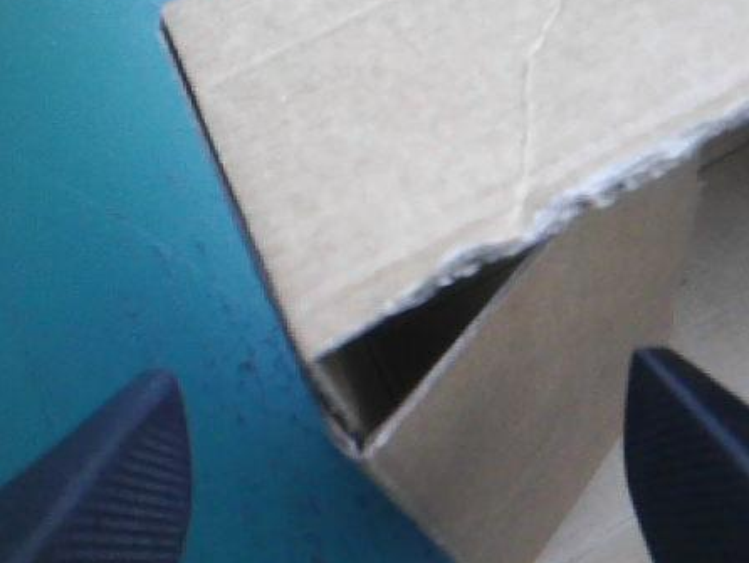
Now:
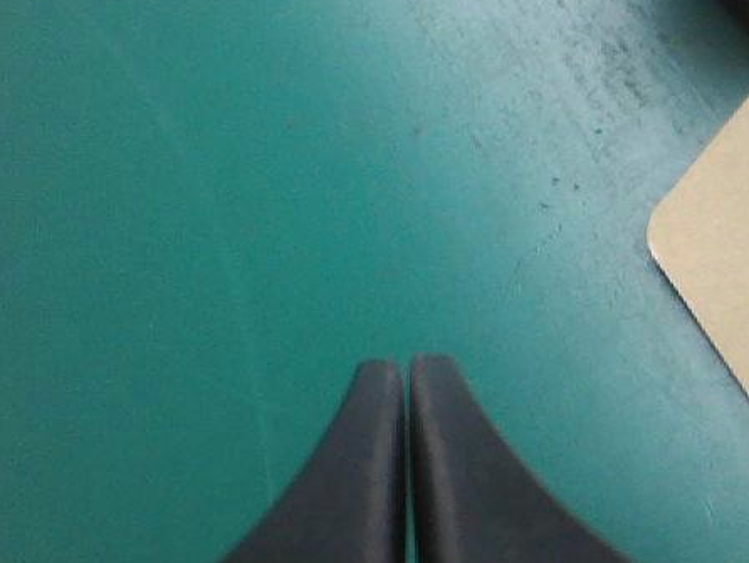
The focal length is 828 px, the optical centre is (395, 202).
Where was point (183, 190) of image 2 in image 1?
out of view
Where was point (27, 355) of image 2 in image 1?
out of view
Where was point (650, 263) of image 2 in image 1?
out of view
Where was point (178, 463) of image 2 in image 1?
out of view
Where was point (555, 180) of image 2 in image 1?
out of view
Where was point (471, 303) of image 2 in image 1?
out of view
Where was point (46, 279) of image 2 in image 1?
out of view
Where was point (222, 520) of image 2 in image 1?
out of view
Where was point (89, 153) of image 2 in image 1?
out of view
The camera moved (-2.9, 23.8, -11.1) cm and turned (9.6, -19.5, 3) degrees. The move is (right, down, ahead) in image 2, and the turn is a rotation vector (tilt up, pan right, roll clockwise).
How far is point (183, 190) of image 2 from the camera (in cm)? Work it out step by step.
Same point in image 1: out of view, so can't triangulate
Depth by eye ~ 46.9 cm
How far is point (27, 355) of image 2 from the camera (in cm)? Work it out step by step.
Same point in image 1: out of view, so can't triangulate
Depth by eye ~ 46.9 cm
